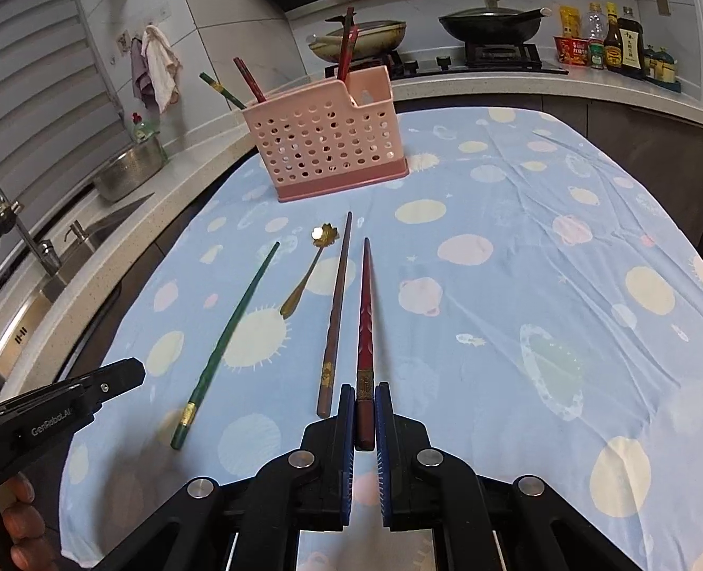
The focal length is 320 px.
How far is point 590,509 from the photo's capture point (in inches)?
3.99

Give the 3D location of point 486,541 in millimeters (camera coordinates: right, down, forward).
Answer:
(24, 46, 42)

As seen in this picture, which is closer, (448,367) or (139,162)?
(448,367)

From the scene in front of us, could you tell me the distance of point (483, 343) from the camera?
198 millimetres

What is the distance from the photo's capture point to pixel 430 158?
1.405 ft

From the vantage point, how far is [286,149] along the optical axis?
1.271 feet

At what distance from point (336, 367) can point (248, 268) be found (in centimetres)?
17.5

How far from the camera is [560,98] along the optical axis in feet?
1.815

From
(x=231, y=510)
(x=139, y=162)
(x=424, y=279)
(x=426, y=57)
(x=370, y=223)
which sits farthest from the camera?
(x=426, y=57)

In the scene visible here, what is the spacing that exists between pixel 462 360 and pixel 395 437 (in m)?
0.129

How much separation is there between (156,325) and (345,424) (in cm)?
31.9

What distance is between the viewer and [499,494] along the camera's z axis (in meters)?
0.059

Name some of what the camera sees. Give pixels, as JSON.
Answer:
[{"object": "red chopstick", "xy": [364, 319]}]

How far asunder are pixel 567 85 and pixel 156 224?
88.3cm

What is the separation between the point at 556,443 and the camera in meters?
0.135

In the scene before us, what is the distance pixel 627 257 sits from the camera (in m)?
0.210

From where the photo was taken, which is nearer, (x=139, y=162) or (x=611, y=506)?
(x=611, y=506)

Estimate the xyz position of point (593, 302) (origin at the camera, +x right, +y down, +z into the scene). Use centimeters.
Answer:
(17.7, 0.8, 19.2)
